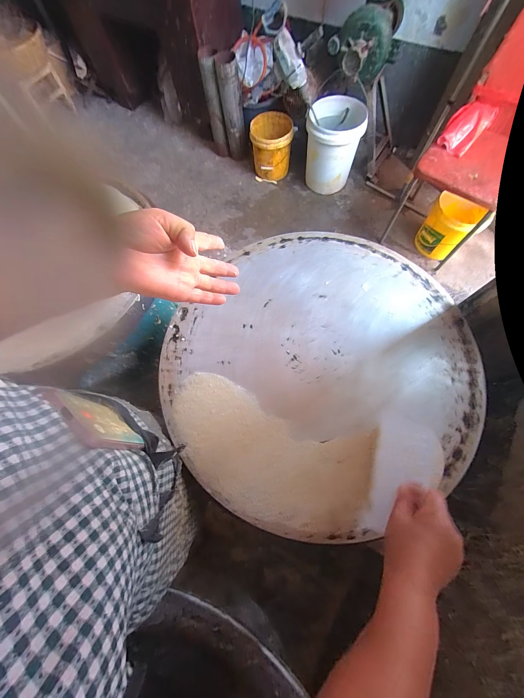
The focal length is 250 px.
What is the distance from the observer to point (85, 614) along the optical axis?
142mm

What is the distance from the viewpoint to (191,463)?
1.510 feet

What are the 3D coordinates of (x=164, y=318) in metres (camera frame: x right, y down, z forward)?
(-0.306, -0.097, 0.792)

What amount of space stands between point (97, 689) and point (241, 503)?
0.321m

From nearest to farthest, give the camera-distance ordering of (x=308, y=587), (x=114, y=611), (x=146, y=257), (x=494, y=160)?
(x=114, y=611)
(x=146, y=257)
(x=308, y=587)
(x=494, y=160)

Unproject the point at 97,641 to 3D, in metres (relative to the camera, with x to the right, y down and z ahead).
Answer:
(-0.090, 0.160, 0.138)

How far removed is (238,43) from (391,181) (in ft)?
3.922

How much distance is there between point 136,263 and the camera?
227 mm

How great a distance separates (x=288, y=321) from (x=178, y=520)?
0.399 m

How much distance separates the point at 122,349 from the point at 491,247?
1988 millimetres

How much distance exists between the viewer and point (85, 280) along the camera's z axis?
21.9 cm

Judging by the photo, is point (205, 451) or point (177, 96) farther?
point (177, 96)

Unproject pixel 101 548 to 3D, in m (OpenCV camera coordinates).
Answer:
(-0.108, 0.135, 0.170)

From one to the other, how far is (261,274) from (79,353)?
17.96 inches

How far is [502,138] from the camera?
44.11 inches

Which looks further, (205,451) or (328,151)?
(328,151)

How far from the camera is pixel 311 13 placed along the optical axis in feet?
4.715

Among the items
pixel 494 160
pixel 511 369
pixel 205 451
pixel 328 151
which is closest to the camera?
pixel 205 451

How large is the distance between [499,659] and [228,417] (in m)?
0.628

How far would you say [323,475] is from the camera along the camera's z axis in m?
0.434

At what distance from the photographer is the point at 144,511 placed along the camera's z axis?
0.866 feet

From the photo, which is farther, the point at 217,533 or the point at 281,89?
the point at 281,89

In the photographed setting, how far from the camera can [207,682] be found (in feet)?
1.175
